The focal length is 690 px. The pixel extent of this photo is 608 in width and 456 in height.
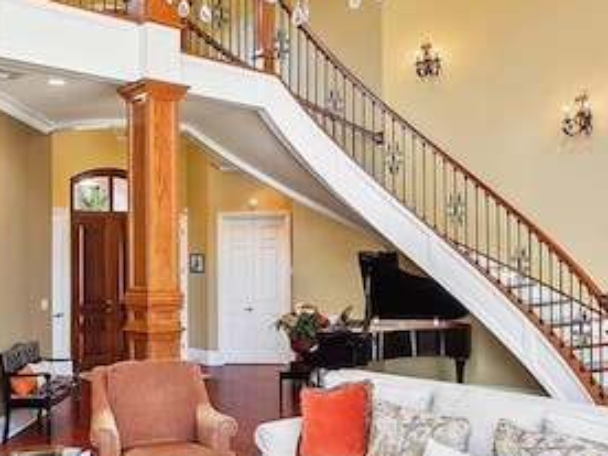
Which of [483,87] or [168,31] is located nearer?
[168,31]

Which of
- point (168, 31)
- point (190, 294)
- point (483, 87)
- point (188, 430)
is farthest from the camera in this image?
point (190, 294)

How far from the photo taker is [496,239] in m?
7.39

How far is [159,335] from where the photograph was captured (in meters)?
4.80

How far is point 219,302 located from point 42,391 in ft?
14.0

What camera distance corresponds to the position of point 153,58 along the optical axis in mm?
4874

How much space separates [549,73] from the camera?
7257 millimetres

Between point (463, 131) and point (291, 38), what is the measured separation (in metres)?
2.14

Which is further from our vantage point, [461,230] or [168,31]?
[461,230]

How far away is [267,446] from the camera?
381cm

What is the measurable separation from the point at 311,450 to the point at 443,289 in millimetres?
3131

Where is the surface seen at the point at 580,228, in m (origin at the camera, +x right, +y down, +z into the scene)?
(2.59, 0.01, 6.96)

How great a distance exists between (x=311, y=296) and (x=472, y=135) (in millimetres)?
2876

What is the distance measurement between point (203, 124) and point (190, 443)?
340 centimetres

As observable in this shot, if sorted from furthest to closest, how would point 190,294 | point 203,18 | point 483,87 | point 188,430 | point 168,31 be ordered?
point 190,294 → point 483,87 → point 203,18 → point 168,31 → point 188,430

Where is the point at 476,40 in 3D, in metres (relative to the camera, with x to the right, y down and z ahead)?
(1.81, -2.00, 7.77)

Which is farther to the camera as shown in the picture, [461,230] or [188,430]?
[461,230]

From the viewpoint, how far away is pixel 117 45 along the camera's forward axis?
4.78 meters

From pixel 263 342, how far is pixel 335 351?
3920 millimetres

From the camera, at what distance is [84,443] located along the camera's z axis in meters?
5.79

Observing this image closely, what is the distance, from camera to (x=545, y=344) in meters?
5.73

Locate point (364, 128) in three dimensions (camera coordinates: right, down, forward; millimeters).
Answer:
(650, -1119, 8045)

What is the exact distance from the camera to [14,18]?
13.9 feet
